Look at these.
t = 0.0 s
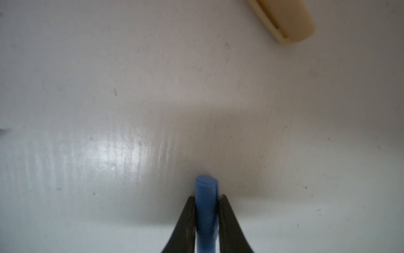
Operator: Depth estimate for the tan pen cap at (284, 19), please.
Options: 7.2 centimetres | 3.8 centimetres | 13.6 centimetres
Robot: 7.2 centimetres
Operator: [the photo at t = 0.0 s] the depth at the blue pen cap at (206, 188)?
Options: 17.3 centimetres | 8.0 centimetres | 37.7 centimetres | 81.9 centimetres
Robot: 8.0 centimetres
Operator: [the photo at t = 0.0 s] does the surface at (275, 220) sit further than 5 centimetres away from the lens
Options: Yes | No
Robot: Yes
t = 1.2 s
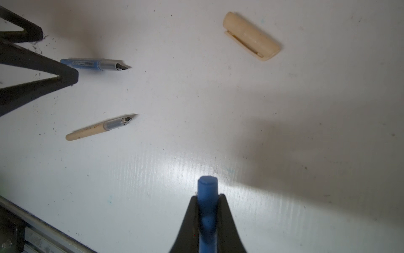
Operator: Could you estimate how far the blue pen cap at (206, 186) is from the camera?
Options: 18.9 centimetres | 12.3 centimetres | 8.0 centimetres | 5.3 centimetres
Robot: 8.0 centimetres
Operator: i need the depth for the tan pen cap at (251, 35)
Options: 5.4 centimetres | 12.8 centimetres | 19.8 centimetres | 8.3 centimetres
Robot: 12.8 centimetres
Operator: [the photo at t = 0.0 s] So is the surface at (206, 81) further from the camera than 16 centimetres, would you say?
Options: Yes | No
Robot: No
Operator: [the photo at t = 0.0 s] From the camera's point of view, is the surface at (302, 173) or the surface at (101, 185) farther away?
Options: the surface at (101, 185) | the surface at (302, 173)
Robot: the surface at (302, 173)
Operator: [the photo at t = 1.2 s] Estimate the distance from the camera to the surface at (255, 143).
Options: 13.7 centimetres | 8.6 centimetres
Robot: 13.7 centimetres
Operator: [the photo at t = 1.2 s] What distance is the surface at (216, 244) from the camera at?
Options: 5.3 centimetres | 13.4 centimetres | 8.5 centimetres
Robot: 8.5 centimetres
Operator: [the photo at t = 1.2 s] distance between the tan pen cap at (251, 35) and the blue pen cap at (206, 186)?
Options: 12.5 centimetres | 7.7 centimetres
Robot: 12.5 centimetres
